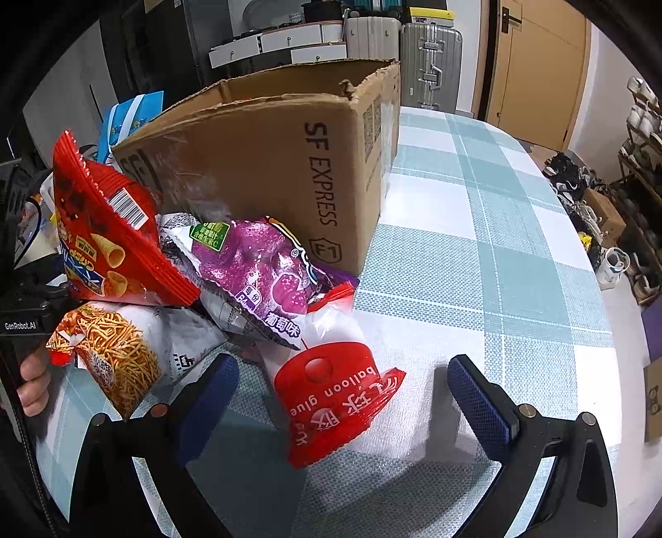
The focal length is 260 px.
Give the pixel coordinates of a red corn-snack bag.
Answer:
[104, 232]

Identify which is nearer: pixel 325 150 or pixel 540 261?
pixel 325 150

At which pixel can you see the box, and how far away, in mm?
(269,166), 98 mm

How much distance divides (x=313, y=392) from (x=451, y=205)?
0.582ft

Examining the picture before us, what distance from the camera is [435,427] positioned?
0.102 meters

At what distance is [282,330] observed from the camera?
95mm

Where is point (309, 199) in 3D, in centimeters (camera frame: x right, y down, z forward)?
(-1.5, -3.9, 10.8)

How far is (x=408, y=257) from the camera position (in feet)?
0.525

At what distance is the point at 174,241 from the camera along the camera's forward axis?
3.67 inches

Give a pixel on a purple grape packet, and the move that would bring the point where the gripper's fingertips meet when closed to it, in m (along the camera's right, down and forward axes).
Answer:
(257, 265), offset (-0.036, -0.045, -0.030)

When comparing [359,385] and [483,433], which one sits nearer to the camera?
[483,433]

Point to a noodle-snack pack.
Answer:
(112,352)

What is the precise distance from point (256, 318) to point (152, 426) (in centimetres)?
5.6

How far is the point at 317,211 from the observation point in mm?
112

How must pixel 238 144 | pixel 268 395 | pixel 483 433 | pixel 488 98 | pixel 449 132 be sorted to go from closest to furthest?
pixel 483 433, pixel 238 144, pixel 268 395, pixel 449 132, pixel 488 98

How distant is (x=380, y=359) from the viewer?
0.124 meters

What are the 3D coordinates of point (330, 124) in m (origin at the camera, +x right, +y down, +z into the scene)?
(-0.004, -0.056, 0.075)

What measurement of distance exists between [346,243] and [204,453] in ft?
0.438

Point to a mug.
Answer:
[615, 261]

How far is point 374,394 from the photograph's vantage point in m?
0.095

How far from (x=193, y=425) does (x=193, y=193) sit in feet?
0.423

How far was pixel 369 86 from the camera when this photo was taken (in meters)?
0.079

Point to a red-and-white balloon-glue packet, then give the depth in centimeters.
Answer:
[331,381], 9.6 centimeters
